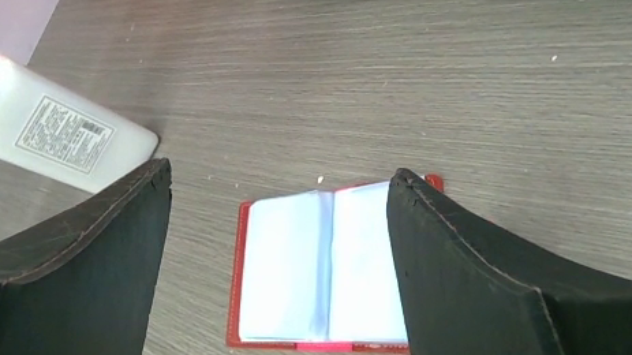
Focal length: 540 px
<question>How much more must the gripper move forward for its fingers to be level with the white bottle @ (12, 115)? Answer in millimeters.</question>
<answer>180 millimeters</answer>
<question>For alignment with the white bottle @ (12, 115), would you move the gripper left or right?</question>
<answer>Left</answer>
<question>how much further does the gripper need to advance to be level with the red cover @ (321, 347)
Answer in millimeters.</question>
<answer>18 millimeters</answer>
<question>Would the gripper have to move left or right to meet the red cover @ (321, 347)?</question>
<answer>Right</answer>
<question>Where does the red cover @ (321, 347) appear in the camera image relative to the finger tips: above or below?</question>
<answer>Below</answer>
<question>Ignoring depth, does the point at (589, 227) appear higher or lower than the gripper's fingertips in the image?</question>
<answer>Lower</answer>
